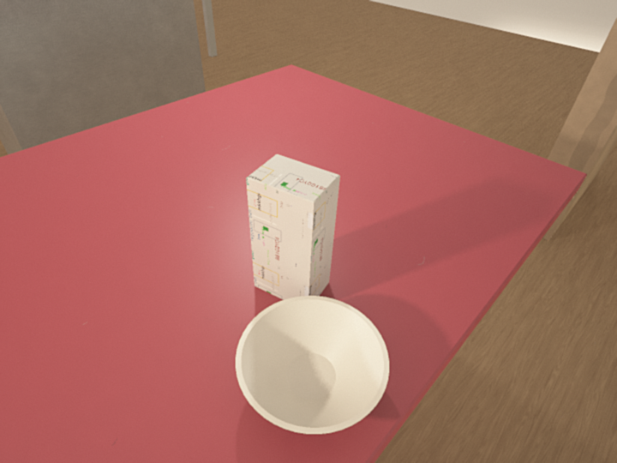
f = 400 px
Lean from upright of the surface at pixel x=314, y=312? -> 48 deg
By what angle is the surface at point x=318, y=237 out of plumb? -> 0 deg
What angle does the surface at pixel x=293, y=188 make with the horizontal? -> 0 deg
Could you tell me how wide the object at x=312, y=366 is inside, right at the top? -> 0.106 meters
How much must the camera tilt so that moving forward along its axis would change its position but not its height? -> 41 deg
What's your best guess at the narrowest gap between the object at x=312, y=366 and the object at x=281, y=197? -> 0.007 meters
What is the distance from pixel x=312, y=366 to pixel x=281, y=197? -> 0.138 meters
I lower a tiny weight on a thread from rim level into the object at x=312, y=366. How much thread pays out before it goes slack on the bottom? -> 0.029 meters
